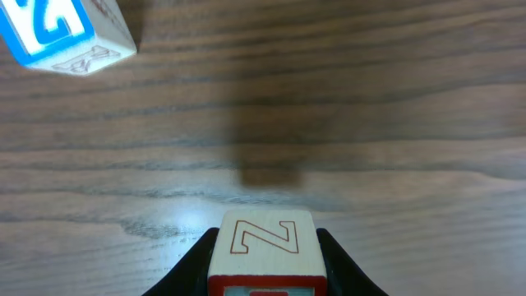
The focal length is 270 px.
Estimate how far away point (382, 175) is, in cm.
12.7
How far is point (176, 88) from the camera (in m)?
0.120
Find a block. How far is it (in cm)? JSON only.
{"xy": [267, 257], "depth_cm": 6.9}
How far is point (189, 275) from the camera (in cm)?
6.2
